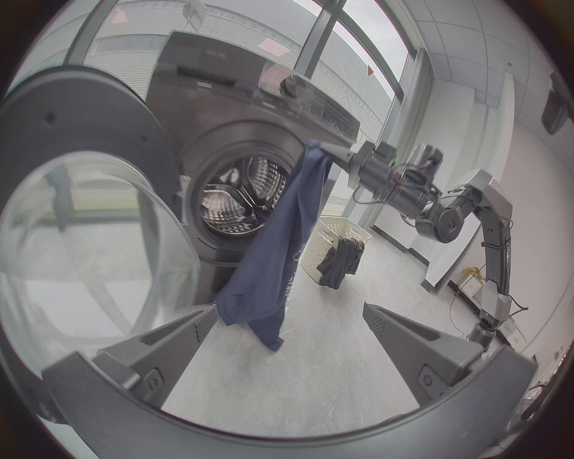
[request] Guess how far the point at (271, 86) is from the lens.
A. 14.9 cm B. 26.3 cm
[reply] B
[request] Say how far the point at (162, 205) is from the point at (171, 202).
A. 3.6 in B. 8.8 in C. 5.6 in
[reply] A
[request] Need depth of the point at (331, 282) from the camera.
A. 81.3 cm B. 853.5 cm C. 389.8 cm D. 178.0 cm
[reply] A
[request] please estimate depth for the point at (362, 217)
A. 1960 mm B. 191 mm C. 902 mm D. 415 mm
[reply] A
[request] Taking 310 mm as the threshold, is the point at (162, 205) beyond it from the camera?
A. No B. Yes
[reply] A
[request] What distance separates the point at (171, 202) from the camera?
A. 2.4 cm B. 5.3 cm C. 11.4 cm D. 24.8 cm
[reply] D
